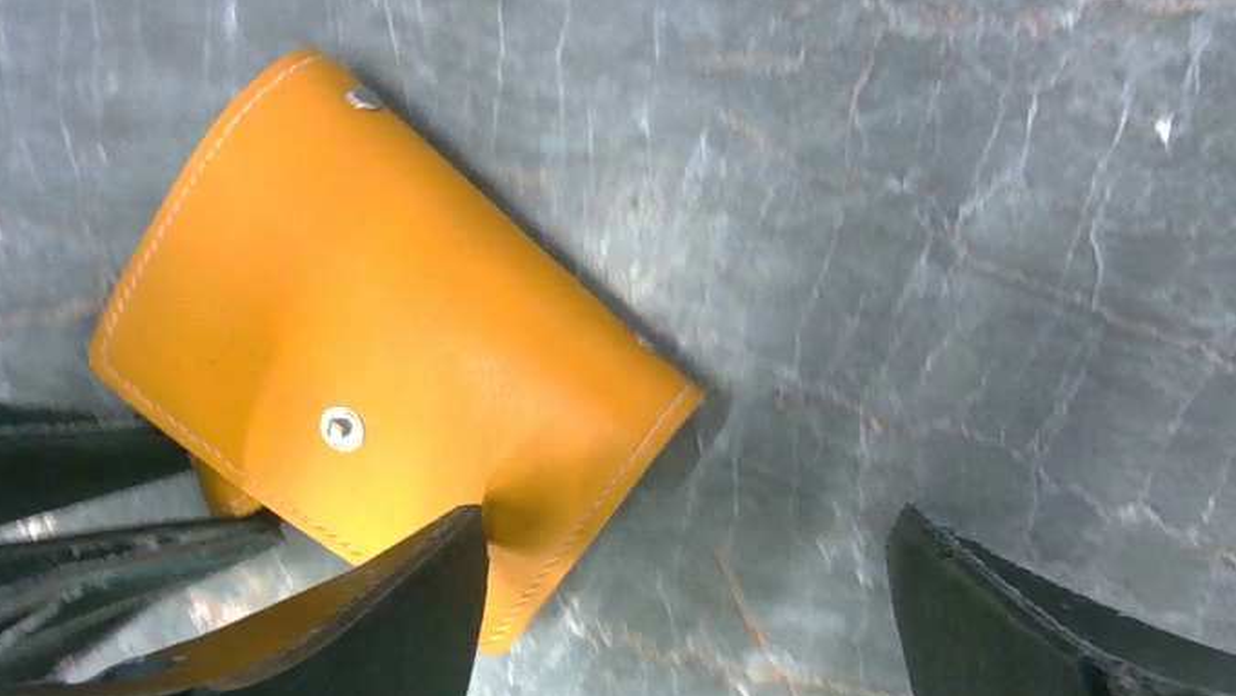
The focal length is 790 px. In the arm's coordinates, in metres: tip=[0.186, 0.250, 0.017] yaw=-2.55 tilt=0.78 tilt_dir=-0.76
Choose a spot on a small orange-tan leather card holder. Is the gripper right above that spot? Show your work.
Small orange-tan leather card holder: pixel (391, 375)
Where the gripper would land: (701, 505)
Error right in the picture ≈ -0.054 m
Error up in the picture ≈ 0.027 m
Picture right, in the arm's axes = (cos(yaw), sin(yaw)) = (cos(-2.55), sin(-2.55)) = (-0.830, -0.558)
Picture up, in the arm's axes = (-sin(yaw), cos(yaw)) = (0.558, -0.830)
Move = error right · picture right + error up · picture up = -0.054 · (-0.830, -0.558) + 0.027 · (0.558, -0.830) = (0.060, 0.008) m
New position = tip + move = (0.186, 0.250) + (0.060, 0.008) = (0.246, 0.258) m
Length of the move = √(0.060² + 0.008²) = 0.061 m
Lined up (within 0.02 m)? 0.061 ≥ 0.02, so no
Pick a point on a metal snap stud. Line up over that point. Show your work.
Metal snap stud: pixel (338, 420)
Where the gripper would land: (701, 505)
Error right in the picture ≈ -0.066 m
Error up in the picture ≈ 0.019 m
Picture right, in the arm's axes = (cos(yaw), sin(yaw)) = (cos(-2.55), sin(-2.55)) = (-0.830, -0.558)
Picture up, in the arm's axes = (-sin(yaw), cos(yaw)) = (0.558, -0.830)
Move = error right · picture right + error up · picture up = -0.066 · (-0.830, -0.558) + 0.019 · (0.558, -0.830) = (0.065, 0.021) m
New position = tip + move = (0.186, 0.250) + (0.065, 0.021) = (0.251, 0.271) m
Length of the move = √(0.065² + 0.021²) = 0.068 m
Already lined up (within 0.02 m)? 0.068 ≥ 0.02, so no
